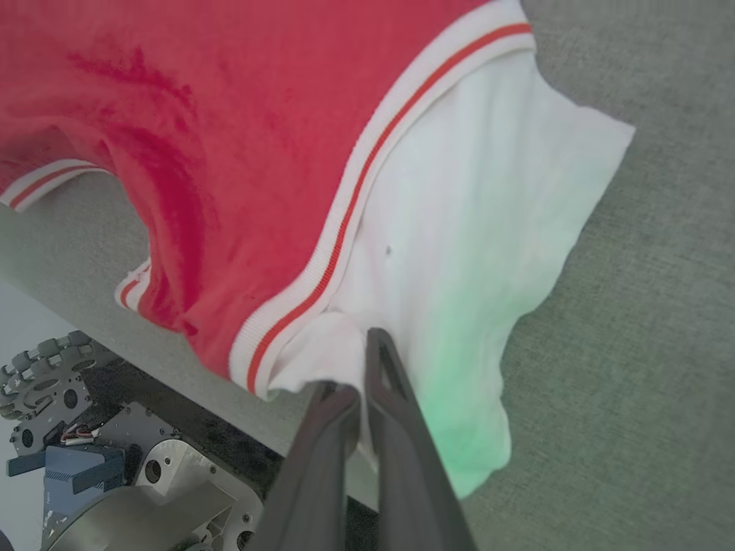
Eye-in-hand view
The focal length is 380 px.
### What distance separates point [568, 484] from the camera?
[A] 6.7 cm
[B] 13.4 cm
B

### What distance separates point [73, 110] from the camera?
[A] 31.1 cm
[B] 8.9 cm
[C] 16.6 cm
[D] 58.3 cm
C

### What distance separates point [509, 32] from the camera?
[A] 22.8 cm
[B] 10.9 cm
B

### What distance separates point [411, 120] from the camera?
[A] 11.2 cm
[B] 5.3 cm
A

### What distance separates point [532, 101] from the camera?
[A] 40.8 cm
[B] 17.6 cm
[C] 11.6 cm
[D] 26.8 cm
C

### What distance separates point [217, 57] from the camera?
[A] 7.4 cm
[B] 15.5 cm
B

